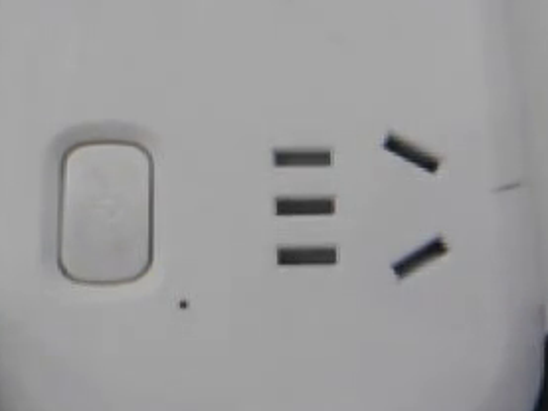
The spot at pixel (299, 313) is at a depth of 4.8 inches.
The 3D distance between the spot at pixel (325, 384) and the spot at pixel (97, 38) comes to 2.1 inches.
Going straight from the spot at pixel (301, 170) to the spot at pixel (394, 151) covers 0.5 inches.
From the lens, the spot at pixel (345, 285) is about 4.8 inches away.
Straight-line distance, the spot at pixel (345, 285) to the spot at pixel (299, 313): 0.3 inches.
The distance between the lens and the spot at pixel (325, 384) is 4.7 inches.
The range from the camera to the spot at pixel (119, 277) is 4.8 inches.
